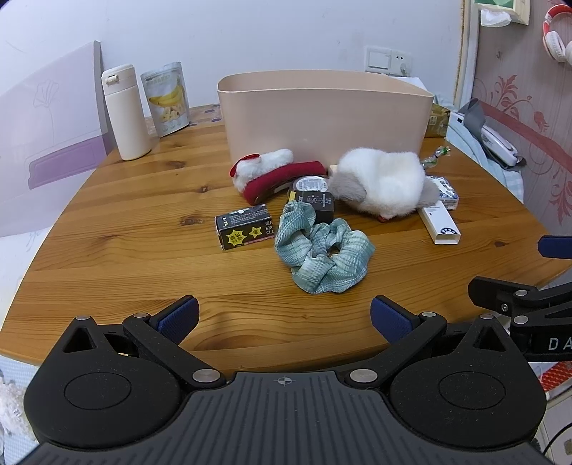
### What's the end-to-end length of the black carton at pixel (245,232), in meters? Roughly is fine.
0.05 meters.

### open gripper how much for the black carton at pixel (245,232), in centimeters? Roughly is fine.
3 centimeters.

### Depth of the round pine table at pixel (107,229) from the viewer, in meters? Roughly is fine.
0.27 meters.

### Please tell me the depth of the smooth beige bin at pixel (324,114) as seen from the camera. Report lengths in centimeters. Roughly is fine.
28 centimeters.

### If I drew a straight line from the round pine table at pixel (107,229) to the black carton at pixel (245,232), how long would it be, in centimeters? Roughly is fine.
18 centimeters.

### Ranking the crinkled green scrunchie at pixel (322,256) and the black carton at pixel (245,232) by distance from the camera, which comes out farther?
The black carton.

